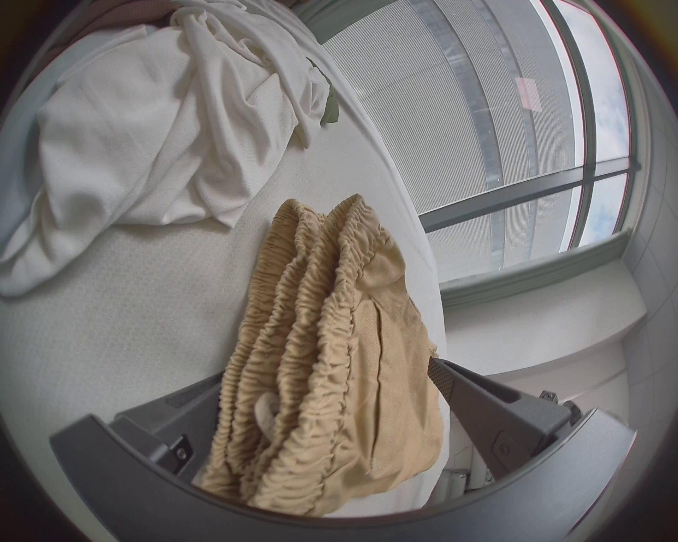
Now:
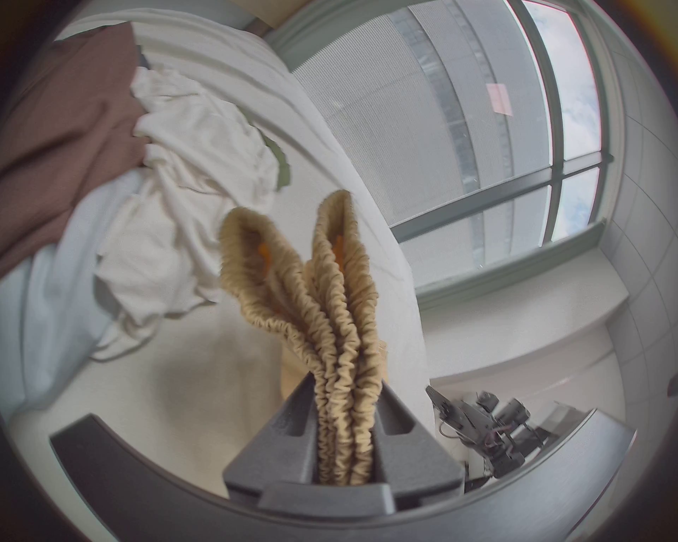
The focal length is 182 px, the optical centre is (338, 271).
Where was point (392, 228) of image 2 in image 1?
[418, 215]
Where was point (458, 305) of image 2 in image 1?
[477, 305]
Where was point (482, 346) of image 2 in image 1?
[499, 350]
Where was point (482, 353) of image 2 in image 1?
[498, 358]
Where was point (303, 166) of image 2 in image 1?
[344, 118]
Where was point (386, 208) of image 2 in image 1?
[413, 196]
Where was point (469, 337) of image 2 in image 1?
[486, 339]
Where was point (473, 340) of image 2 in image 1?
[490, 343]
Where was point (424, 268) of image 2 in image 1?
[447, 263]
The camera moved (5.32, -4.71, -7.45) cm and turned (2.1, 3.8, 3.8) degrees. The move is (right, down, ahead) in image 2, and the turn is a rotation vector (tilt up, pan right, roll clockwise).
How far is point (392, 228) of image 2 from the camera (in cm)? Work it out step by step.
In image 1: (418, 215)
Lens distortion: small
Without the rotation = (418, 215) rotated by (-2.1, -3.8, -3.8) degrees = (400, 219)
Shift in y = 219 - 228 = -9 px, too small to triangulate
Depth ≈ 146.6 cm
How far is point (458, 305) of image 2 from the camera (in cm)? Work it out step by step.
In image 1: (477, 305)
Lens distortion: too large to triangulate
Depth ≈ 180.5 cm
